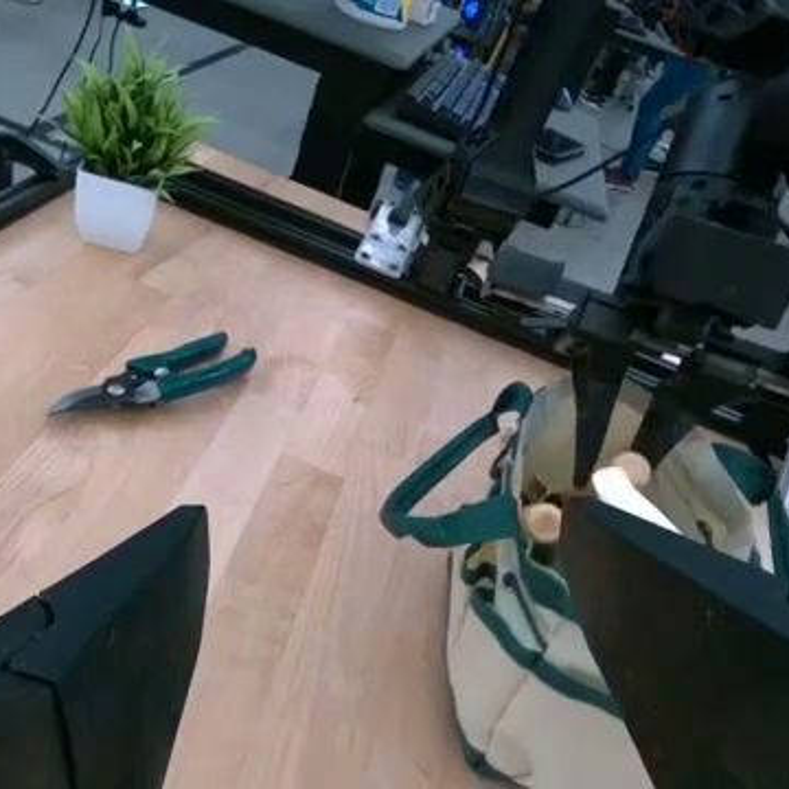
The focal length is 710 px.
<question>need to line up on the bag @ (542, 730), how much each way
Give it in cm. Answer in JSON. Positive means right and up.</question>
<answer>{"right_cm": 9.5, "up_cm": -19.7}</answer>
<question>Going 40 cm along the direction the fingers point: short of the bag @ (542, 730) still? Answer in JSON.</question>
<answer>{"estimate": false}</answer>
